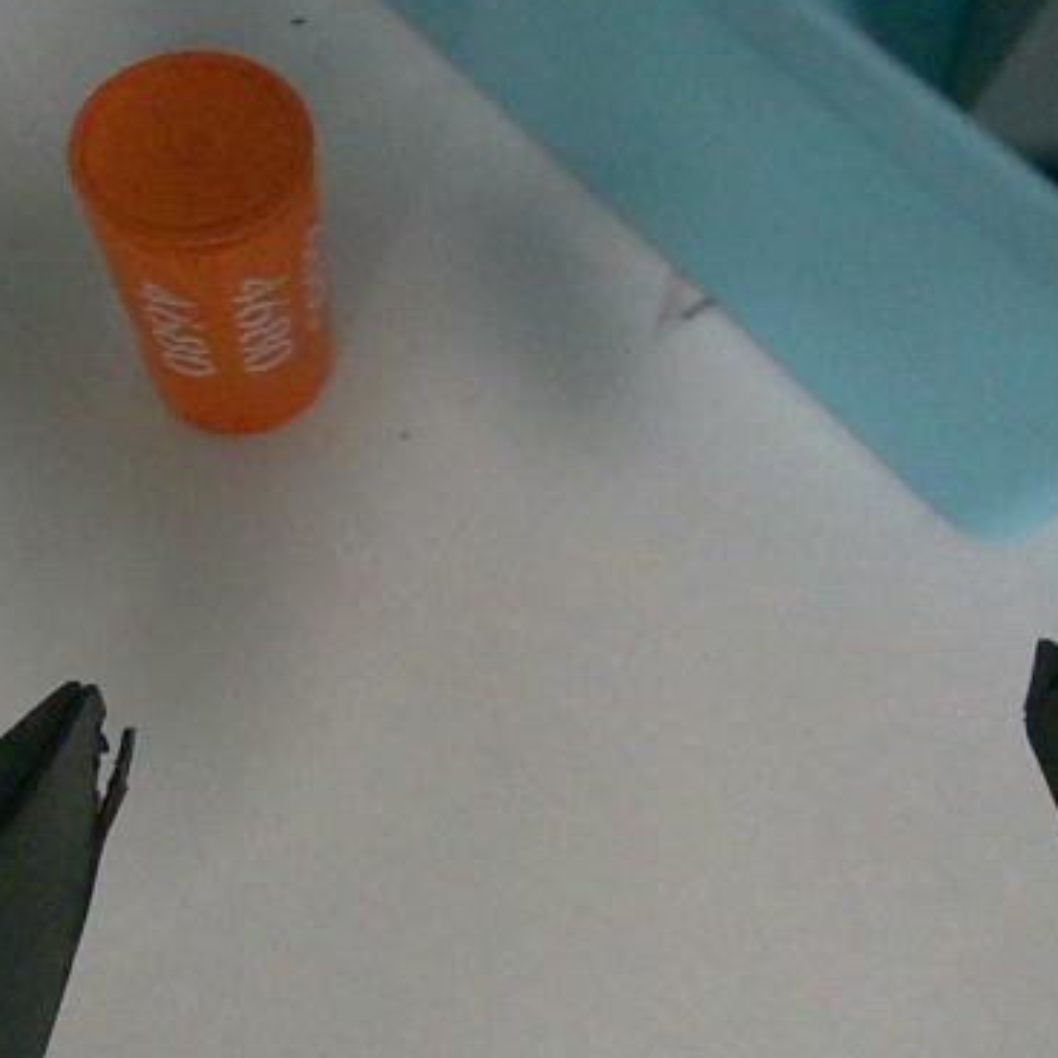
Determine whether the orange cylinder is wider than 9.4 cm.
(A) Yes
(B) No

(B) No

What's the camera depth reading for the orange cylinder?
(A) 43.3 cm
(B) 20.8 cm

(B) 20.8 cm

